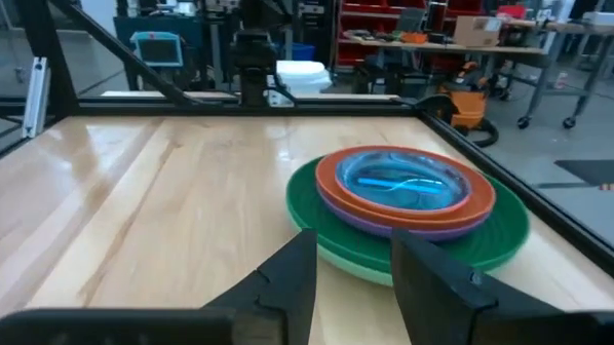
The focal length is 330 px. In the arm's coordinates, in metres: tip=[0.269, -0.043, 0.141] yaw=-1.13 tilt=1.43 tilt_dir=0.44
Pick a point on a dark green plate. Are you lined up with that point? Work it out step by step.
Dark green plate: at (486, 247)
Going straight down, the gripper lands: below the image
Gap right in the image ≈ 0.149 m
Gap up in the image ≈ 0.155 m
Image right, in the arm's axes = (cos(yaw), sin(yaw)) = (cos(-1.13), sin(-1.13)) = (0.427, -0.904)
Image up, in the arm's axes = (-sin(yaw), cos(yaw)) = (0.904, 0.427)
Move = gap right × image right + gap up × image up = 0.149 × (0.427, -0.904) + 0.155 × (0.904, 0.427) = (0.204, -0.069) m
Goal = tip + move = (0.269, -0.043) + (0.204, -0.069) = (0.473, -0.112) m
Distance to move = √(0.204² + (-0.069)²) = 0.215 m
Lined up (within 0.02 m)? 0.215 ≥ 0.02, so no
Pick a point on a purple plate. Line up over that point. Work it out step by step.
Purple plate: at (374, 228)
Going straight down, the gripper lands: below the image
Gap right in the image ≈ 0.047 m
Gap up in the image ≈ 0.172 m
Image right, in the arm's axes = (cos(yaw), sin(yaw)) = (cos(-1.13), sin(-1.13)) = (0.427, -0.904)
Image up, in the arm's axes = (-sin(yaw), cos(yaw)) = (0.904, 0.427)
Move = gap right × image right + gap up × image up = 0.047 × (0.427, -0.904) + 0.172 × (0.904, 0.427) = (0.176, 0.031) m
Goal = tip + move = (0.269, -0.043) + (0.176, 0.031) = (0.445, -0.012) m
Distance to move = √(0.176² + 0.031²) = 0.179 m
Lined up before the move (within 0.02 m)? 0.179 ≥ 0.02, so no
